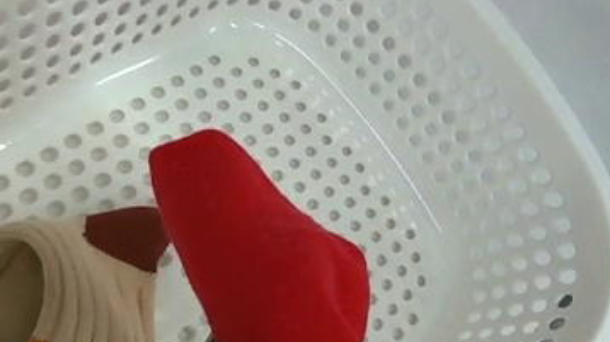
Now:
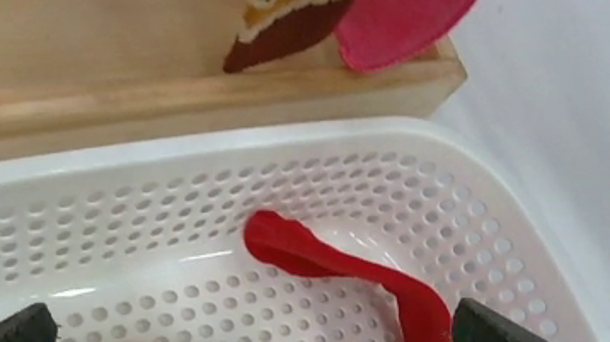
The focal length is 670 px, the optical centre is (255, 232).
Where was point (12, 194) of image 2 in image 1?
out of view
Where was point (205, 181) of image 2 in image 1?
[34, 7]
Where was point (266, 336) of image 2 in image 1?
hidden
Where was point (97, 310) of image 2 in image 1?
out of view
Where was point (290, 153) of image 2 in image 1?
out of view
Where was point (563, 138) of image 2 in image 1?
out of view
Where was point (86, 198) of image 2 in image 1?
out of view
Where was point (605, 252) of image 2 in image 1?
out of view
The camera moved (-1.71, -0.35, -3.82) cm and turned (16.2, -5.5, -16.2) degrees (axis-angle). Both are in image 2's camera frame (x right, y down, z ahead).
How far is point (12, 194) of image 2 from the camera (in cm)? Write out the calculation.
Same point in image 1: out of view, so can't triangulate
Depth by eye ≈ 24.1 cm
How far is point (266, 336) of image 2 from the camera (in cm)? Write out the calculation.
Same point in image 1: hidden, so can't triangulate
Depth by eye ≈ 34.0 cm
